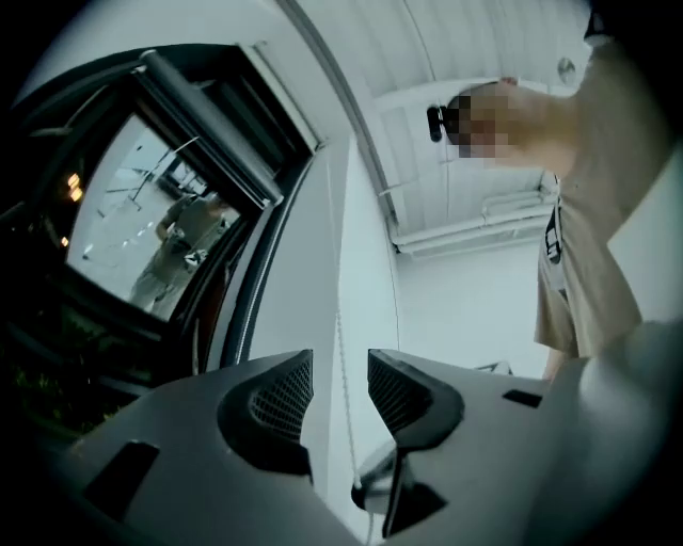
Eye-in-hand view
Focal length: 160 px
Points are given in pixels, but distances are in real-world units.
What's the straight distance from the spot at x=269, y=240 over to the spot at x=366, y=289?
Straight line: 33.9 centimeters.

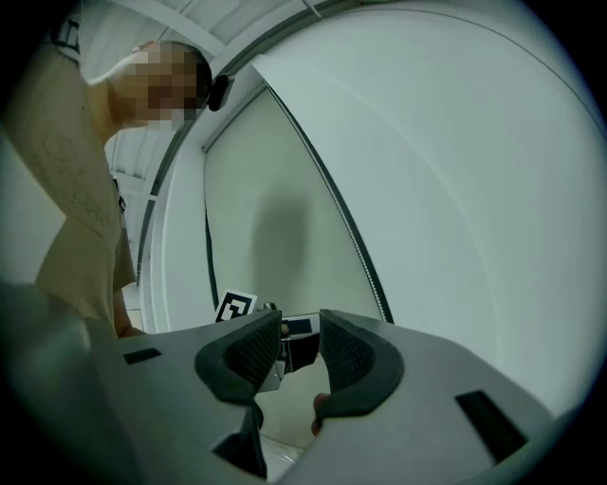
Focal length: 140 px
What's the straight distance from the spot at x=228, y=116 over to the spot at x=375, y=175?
Straight line: 123.2 centimeters.

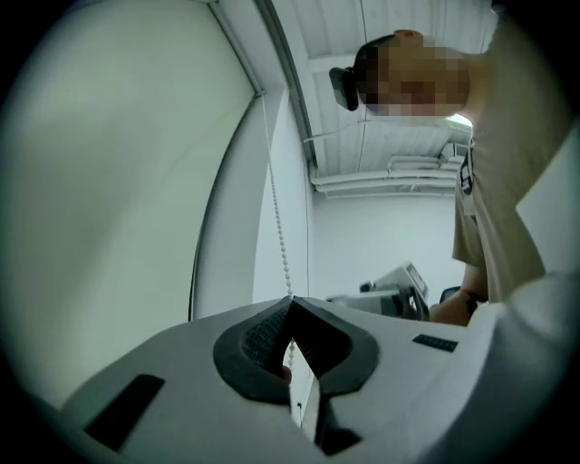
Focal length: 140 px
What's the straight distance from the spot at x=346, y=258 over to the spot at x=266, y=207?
Straight line: 162.5 centimeters.

